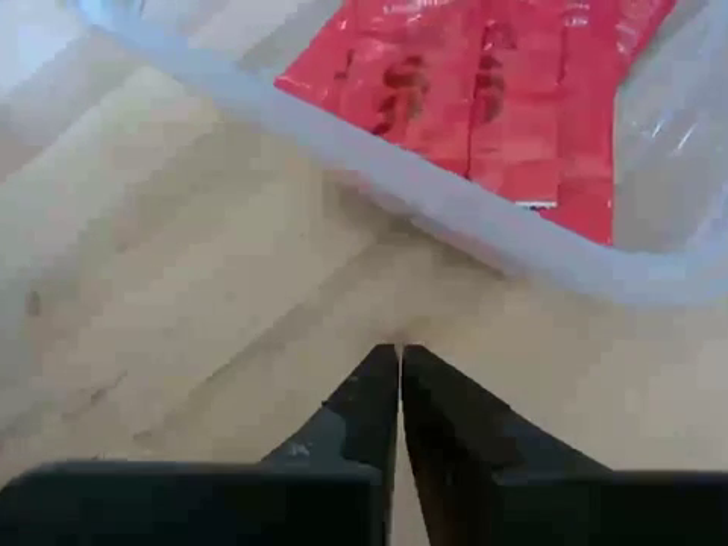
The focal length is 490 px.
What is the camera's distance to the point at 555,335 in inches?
6.11

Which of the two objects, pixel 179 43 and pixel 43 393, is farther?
pixel 179 43

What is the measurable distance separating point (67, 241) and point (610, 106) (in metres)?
0.21

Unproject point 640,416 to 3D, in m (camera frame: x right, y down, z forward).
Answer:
(0.080, 0.042, 0.145)

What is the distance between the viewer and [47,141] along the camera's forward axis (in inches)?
8.29

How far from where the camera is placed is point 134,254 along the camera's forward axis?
18.6 cm

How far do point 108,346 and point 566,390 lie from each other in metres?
0.16

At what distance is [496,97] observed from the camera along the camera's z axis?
17.2 centimetres

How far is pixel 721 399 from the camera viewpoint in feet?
0.47

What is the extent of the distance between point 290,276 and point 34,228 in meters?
0.12

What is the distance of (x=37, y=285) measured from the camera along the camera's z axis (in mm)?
188

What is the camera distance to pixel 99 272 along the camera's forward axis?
18.6 centimetres

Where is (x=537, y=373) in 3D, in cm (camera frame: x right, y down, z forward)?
(5.3, 3.1, 15.3)

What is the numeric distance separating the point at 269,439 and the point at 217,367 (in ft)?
0.10

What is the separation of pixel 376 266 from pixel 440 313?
0.089 feet

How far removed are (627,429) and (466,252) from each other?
71 mm

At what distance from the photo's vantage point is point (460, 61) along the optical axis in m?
0.18

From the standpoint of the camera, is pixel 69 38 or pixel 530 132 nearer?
pixel 530 132

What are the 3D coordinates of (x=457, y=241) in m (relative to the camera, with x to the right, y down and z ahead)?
(0.031, -0.010, 0.168)

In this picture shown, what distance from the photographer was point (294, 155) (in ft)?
0.62

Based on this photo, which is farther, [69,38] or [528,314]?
[69,38]
